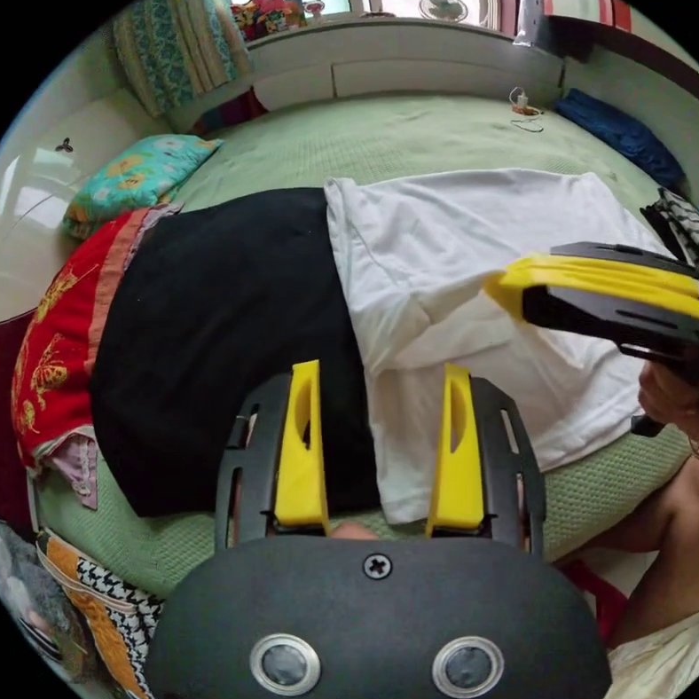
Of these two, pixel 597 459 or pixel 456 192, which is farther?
pixel 456 192

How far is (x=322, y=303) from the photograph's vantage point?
25.4 centimetres

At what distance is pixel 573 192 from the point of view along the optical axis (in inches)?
13.08

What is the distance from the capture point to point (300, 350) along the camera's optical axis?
0.741ft

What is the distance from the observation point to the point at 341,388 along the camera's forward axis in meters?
0.216

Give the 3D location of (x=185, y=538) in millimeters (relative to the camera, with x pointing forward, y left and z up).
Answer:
(202, 200, -207)

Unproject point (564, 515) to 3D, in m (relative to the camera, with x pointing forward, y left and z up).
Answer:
(0.147, -0.208, -0.159)

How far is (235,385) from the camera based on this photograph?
213 mm

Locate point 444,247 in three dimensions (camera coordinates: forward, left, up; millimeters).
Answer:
(296, -119, 136)

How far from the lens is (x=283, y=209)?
1.053ft

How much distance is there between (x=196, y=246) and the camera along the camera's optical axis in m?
0.286

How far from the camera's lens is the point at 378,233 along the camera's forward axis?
30.7cm

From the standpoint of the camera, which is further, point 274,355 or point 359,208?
point 359,208

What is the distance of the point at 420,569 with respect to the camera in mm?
40

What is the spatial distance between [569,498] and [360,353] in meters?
0.256

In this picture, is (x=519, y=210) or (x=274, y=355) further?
(x=519, y=210)

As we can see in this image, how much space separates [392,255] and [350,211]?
0.079 m

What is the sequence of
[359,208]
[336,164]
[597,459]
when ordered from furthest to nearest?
1. [336,164]
2. [359,208]
3. [597,459]

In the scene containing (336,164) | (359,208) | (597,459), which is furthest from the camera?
(336,164)

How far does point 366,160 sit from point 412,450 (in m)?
0.538

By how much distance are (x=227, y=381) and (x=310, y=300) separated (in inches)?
4.41

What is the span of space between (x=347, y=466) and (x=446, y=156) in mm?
596

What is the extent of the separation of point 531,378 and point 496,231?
223 mm
